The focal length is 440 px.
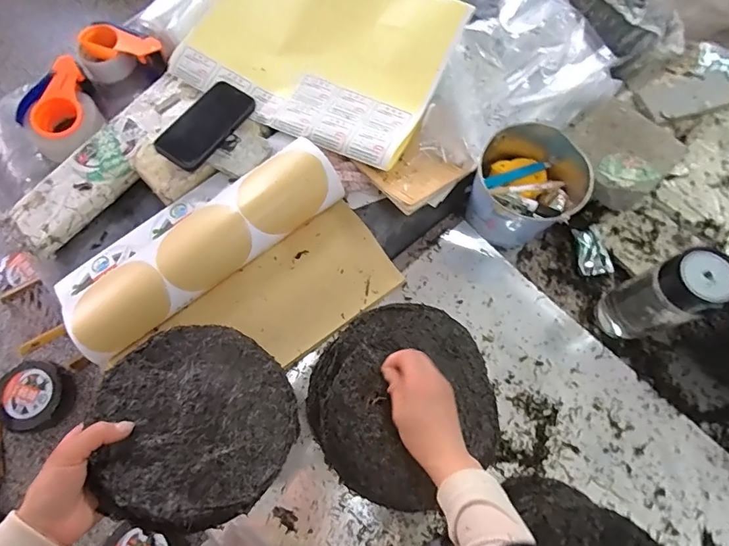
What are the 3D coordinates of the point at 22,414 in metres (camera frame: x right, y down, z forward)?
(-0.967, 0.401, 1.170)

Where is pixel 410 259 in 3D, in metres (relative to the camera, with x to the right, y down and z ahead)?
(0.072, -0.021, 0.720)

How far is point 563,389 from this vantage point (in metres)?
0.660

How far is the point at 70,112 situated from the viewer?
724mm

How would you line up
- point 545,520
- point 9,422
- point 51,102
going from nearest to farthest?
1. point 545,520
2. point 51,102
3. point 9,422

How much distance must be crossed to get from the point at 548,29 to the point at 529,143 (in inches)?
7.36

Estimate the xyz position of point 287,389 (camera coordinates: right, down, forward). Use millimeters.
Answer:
(-84, 126, 471)

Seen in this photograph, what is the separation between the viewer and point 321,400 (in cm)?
54.9

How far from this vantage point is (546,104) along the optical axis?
0.652 meters

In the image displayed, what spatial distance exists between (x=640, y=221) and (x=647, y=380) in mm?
253

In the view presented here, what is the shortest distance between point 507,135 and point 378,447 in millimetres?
470

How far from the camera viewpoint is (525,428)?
639mm

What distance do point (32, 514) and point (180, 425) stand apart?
0.131m

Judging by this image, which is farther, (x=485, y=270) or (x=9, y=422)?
(x=9, y=422)

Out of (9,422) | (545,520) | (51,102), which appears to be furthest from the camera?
(9,422)

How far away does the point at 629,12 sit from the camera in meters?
0.835

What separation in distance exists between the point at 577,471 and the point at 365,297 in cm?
37.1

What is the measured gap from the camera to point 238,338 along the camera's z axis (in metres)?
0.487

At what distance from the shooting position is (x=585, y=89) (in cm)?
67.0

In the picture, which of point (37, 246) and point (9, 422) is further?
point (9, 422)

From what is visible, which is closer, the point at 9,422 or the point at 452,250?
the point at 452,250

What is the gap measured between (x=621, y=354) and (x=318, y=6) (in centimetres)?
72.1

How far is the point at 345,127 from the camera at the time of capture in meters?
0.681
